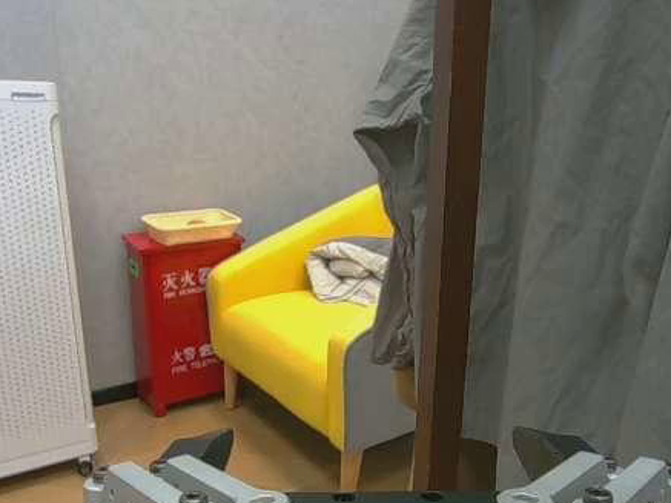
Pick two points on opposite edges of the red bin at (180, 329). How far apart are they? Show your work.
Real span: about 52.2 cm
Edge pixels: (180, 401), (182, 244)
Span in the image = sqrt((182 - 180)^2 + (401 - 244)^2) = 157 px
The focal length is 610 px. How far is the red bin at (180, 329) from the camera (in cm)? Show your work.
Depth = focal length * real span / span in the image = 610 * 52.2 / 157 = 202.8 cm
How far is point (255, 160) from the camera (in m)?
2.152
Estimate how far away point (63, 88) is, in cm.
175.2
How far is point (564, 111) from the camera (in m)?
0.467
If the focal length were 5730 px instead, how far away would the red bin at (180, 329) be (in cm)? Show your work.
Depth = focal length * real span / span in the image = 5730 * 52.2 / 157 = 1905.1 cm
